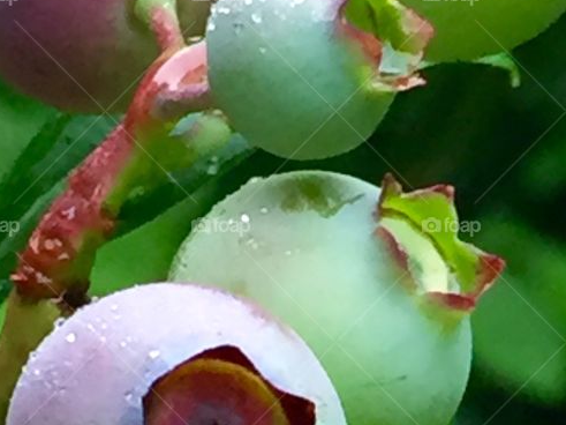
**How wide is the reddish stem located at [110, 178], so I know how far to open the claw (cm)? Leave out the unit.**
0.2

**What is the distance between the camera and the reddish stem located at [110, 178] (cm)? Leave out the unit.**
10.6

